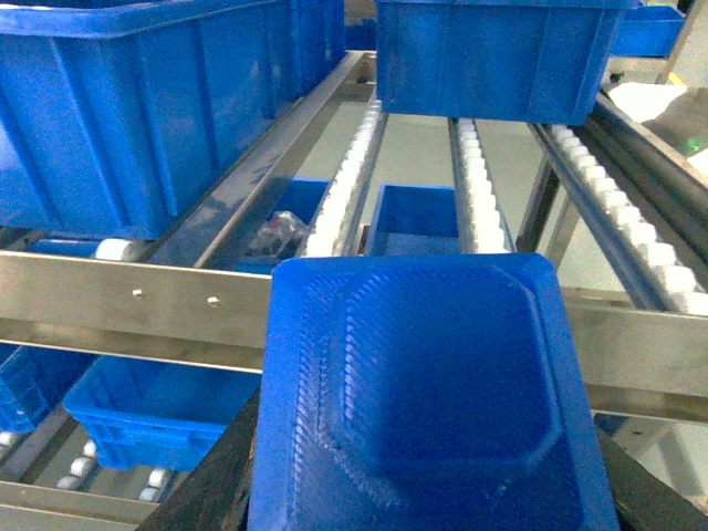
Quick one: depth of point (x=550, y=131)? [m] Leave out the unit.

0.686

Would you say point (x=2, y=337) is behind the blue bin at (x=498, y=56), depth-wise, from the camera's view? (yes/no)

No.

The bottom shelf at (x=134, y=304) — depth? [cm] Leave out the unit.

32.1

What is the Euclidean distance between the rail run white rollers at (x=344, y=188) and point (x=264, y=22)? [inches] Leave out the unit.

10.2

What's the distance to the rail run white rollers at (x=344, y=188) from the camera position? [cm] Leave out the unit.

48.3

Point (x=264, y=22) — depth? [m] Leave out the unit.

0.559

